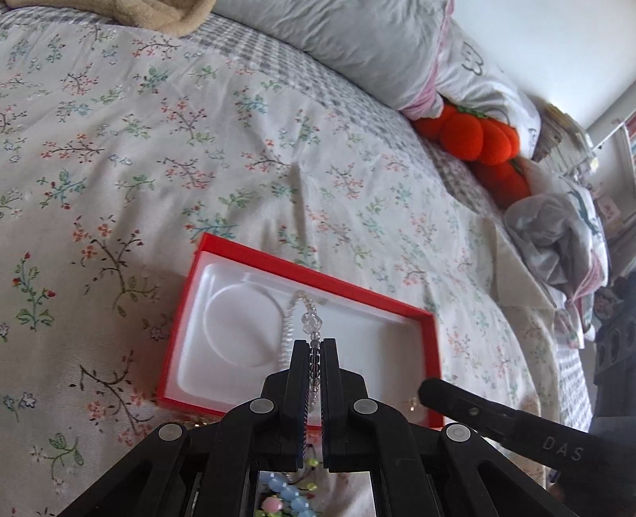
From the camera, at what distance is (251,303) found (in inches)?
6.78

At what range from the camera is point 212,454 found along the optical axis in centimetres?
5.6

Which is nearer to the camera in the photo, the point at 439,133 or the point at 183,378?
the point at 183,378

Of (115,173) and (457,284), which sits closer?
(115,173)

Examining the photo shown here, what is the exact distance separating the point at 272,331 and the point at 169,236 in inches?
4.10

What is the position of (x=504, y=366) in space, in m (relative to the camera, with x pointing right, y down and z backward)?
(0.280, 0.148, -0.358)

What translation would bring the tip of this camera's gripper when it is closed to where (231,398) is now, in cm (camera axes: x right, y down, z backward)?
(-4.5, 3.3, -0.6)

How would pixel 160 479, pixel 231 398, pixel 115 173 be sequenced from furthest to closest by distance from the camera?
pixel 115 173, pixel 231 398, pixel 160 479

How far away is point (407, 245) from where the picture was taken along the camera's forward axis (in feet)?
1.29

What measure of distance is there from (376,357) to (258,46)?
514mm

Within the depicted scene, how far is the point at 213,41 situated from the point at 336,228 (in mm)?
335

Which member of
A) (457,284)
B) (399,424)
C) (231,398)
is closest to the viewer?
(399,424)

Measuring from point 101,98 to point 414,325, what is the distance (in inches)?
15.88

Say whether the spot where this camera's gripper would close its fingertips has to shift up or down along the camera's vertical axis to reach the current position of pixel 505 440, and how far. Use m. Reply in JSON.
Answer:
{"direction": "down", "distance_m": 0.045}

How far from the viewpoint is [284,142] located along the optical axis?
0.34 meters

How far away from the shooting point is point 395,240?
1.260 feet

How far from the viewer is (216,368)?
0.14 m

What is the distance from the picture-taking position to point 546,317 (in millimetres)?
447

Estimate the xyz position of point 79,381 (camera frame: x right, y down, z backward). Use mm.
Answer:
(-132, 63, -112)

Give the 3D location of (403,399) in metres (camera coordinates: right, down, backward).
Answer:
(0.060, 0.093, -0.186)

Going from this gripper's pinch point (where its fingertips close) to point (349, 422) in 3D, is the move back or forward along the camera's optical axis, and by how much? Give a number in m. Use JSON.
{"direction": "back", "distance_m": 0.055}

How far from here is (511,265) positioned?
1.601 ft

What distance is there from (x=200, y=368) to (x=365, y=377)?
0.11m

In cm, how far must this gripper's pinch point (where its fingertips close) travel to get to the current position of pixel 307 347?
1.8

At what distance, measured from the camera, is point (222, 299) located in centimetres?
16.4

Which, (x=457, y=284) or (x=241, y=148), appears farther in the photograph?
(x=457, y=284)

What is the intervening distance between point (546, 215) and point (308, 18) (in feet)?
2.37
